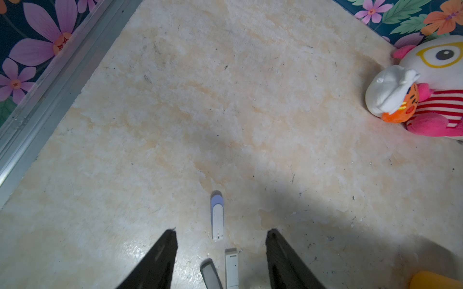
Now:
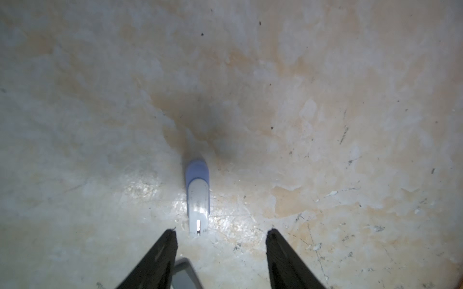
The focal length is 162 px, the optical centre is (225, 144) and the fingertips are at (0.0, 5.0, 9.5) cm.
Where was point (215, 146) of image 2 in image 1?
[225, 186]
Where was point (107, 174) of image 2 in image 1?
[171, 203]
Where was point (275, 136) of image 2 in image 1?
[256, 180]
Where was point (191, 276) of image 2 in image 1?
[213, 271]
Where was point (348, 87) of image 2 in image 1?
[289, 153]
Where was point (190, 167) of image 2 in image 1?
[213, 197]
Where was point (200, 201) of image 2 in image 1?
[219, 217]
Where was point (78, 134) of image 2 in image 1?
[160, 183]
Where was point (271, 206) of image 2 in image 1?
[258, 222]
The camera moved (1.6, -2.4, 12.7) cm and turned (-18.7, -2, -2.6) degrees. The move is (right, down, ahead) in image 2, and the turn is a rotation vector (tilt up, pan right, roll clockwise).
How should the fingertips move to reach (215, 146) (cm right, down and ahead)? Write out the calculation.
Same point in image 1: (225, 186)
Lens distortion: small
Without the rotation = (225, 186) rotated by (18.7, 2, 2.6) degrees = (230, 132)
Disparity in x = 230 - 215 = 15 px
Pixels from centre = 230 - 225 = 5 px
Depth = (focal length × move right - pixels from centre × move ahead) / disparity = (162 × 1.6 - 5 × 12.7) / 15 = (259.2 - 63.5) / 15 = 195.7 / 15 = 13.0 cm
Right of the camera = (x - centre x) × depth / focal length = (215 - 225) × 13.0 / 162 = -0.8 cm
Down from the camera = (y - centre y) × depth / focal length = (146 - 144) × 13.0 / 162 = 0.2 cm
Offset = (right, down, depth) - fingertips = (-0.8, 0.2, 13.0) - (0.0, 5.0, 9.5) = (-0.8, -4.8, 3.5) cm
If I closed now, would that point be between the fingertips? no
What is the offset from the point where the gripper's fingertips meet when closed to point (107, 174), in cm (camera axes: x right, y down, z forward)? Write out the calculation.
Same point in image 1: (171, 203)
Lens distortion: small
Without the rotation = (171, 203) rotated by (18.7, 2, 2.6) degrees = (179, 145)
Disparity in x = 179 - 107 = 72 px
Pixels from centre = 179 - 225 = -46 px
Depth = (focal length × move right - pixels from centre × move ahead) / disparity = (162 × 1.6 - (-46) × 12.7) / 72 = (259.2 - (-584.2)) / 72 = 843.4 / 72 = 11.7 cm
Right of the camera ≈ -8.5 cm
Down from the camera ≈ 2.0 cm
Offset = (right, down, depth) - fingertips = (-8.5, 2.0, 11.7) - (0.0, 5.0, 9.5) = (-8.5, -3.0, 2.2) cm
If I closed now, would that point be between the fingertips? no
